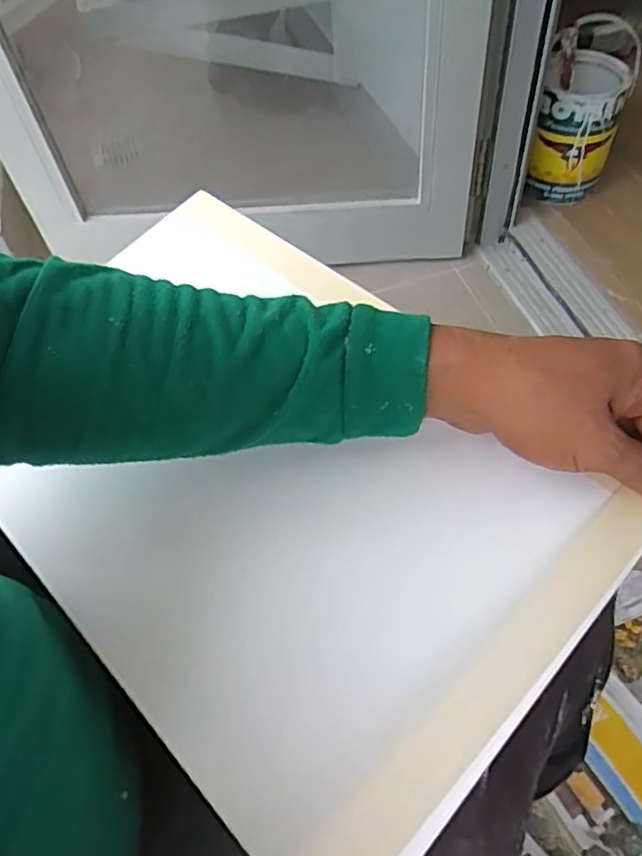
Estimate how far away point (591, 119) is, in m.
0.975
